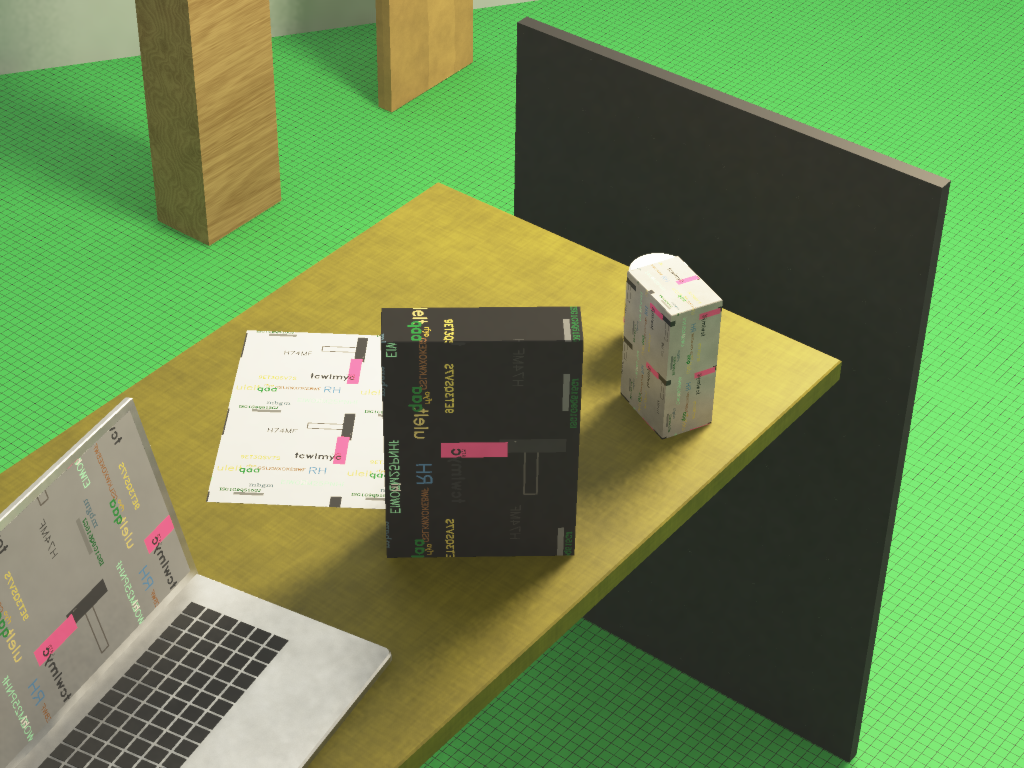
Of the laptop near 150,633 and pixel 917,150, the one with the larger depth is pixel 917,150.
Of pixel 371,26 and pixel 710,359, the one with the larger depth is pixel 371,26.
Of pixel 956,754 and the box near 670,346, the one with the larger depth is pixel 956,754.
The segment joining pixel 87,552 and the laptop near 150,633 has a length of 0.12 metres.
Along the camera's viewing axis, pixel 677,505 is 2.25 metres out.
